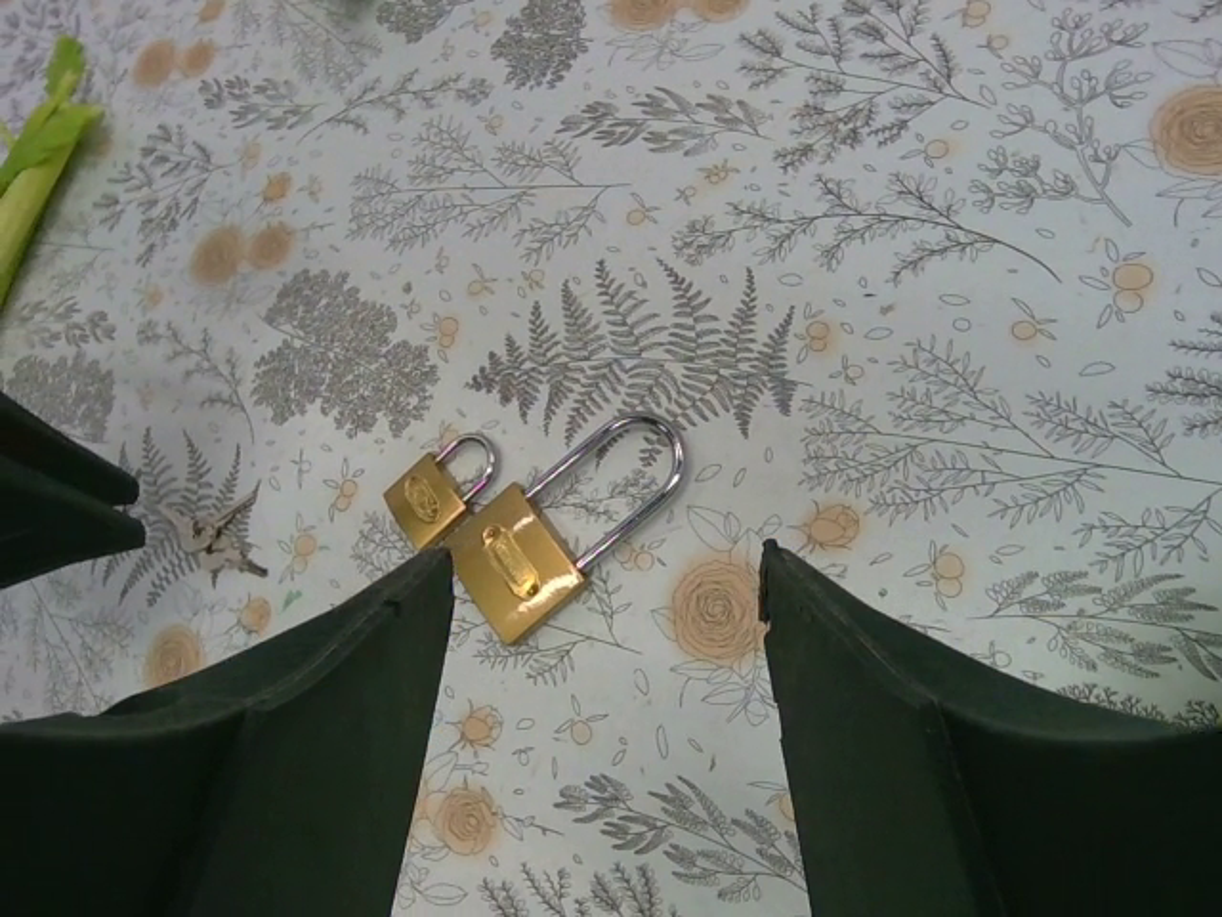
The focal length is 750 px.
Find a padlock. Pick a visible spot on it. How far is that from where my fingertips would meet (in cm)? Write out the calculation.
Where the fingertips would meet: pixel (604, 563), depth ≈ 14.9 cm
Padlock: pixel (516, 568), depth ≈ 32.0 cm
Forward = object depth - fingertip depth = 32.0 - 14.9 = 17.1 cm
Right of the fingertips ≈ -3.9 cm
Down from the fingertips ≈ 2.4 cm
Straight-line distance = √(forward² + right² + down²) = √(17.1² + (-3.9)² + 2.4²) = 17.7 cm
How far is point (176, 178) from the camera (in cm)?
47.7
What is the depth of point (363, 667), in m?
0.096
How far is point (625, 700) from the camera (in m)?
0.308
